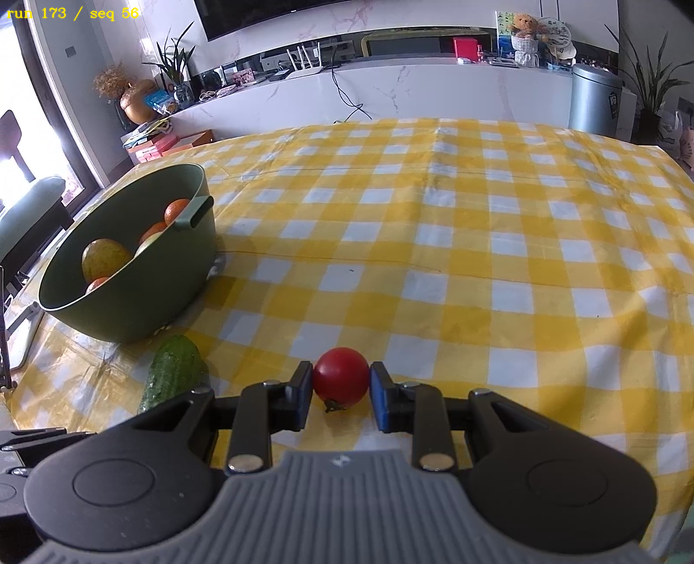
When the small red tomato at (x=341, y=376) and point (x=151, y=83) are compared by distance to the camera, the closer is the small red tomato at (x=341, y=376).
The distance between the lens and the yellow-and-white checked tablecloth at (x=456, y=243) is 0.244 m.
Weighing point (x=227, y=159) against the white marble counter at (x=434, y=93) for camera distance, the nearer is point (x=227, y=159).
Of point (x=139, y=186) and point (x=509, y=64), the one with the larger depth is point (x=509, y=64).
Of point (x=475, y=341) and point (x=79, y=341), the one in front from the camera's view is point (x=475, y=341).
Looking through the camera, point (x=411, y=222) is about 0.269 m away.
